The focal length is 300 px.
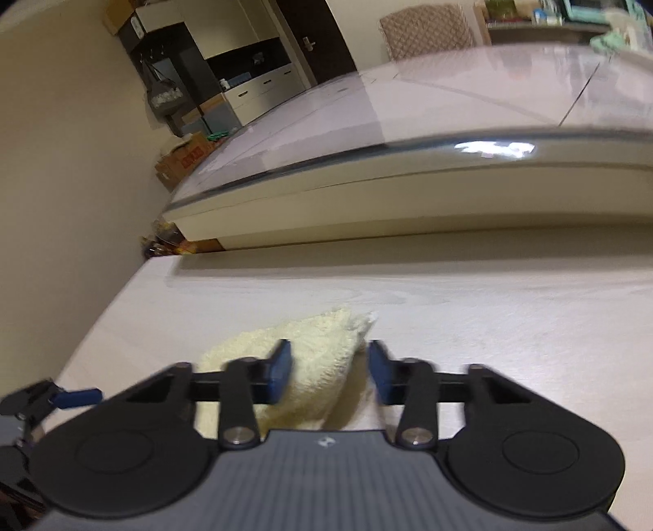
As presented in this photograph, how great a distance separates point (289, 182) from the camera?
0.267 meters

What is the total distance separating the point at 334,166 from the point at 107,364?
39.8 centimetres

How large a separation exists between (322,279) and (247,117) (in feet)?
8.318

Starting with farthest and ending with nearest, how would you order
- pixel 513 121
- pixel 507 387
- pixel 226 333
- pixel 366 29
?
1. pixel 366 29
2. pixel 226 333
3. pixel 513 121
4. pixel 507 387

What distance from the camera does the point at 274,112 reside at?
25.13 inches

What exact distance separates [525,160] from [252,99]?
276.1 centimetres

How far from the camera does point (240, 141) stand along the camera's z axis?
0.503 m

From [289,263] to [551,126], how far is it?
28.2 cm

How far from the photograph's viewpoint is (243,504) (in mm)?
37

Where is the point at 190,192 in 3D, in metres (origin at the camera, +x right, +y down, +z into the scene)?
(-0.198, -0.119, 0.385)

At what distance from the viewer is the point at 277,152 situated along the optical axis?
33.1 centimetres

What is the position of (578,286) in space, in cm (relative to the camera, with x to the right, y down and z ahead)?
(17.6, 0.7, 16.1)

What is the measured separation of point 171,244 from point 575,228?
219.2 centimetres

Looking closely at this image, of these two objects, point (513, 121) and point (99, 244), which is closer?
point (513, 121)

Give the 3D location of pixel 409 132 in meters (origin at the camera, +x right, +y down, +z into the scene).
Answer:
(0.065, -0.119, 0.227)

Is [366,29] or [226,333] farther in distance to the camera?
[366,29]

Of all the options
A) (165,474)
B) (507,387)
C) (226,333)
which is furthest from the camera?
(226,333)

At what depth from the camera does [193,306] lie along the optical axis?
344 millimetres

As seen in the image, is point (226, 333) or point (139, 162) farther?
point (139, 162)

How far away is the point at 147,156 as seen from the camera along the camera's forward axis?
186.8 cm

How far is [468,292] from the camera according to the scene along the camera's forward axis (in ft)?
0.669

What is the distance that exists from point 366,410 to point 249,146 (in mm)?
407

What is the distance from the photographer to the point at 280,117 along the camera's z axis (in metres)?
0.536
